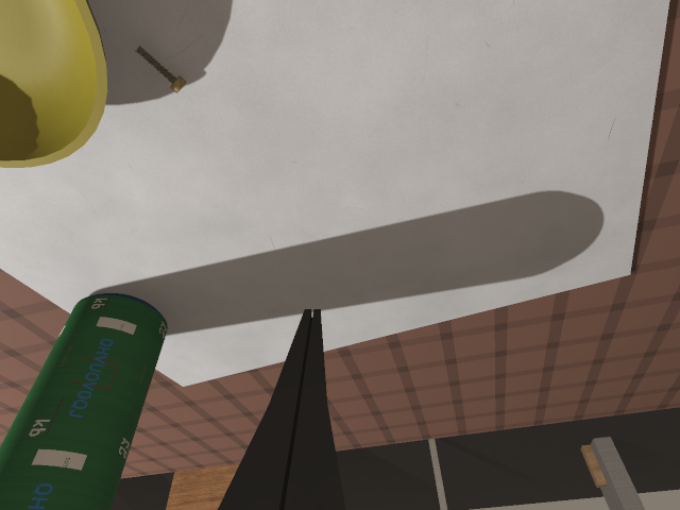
Question: The bolt near [167, 74] — depth? Answer in centimeters.
Answer: 14

Question: Depth check: which is nearer the camera, pixel [236, 393] or the can near [83, 408]?
Answer: can near [83, 408]

Question: Identify whichever of pixel [508, 320] and pixel [555, 426] lies farther from the camera.
Answer: pixel [555, 426]

Question: Quick one: depth of pixel [315, 300]? Answer in centimeters.
Answer: 25

Question: Estimate, in the real 3D scene, the distance from the can near [83, 408] to the bolt near [167, 74]. Answer in centimeters.
Answer: 15

